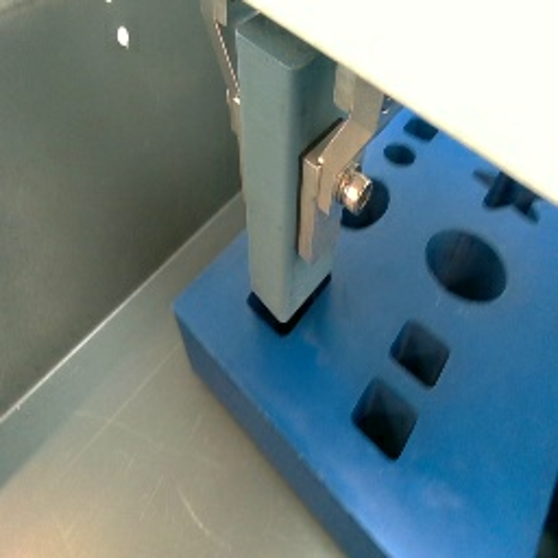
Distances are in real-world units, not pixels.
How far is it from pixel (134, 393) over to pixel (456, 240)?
~0.213 m
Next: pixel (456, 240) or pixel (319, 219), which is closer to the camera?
Pixel (319, 219)
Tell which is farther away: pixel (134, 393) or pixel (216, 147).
Pixel (216, 147)
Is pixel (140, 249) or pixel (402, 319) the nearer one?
Pixel (402, 319)
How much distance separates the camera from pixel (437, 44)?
~0.062 m
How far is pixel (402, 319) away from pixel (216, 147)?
~0.185 m
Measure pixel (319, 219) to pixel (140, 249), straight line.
~0.168 m
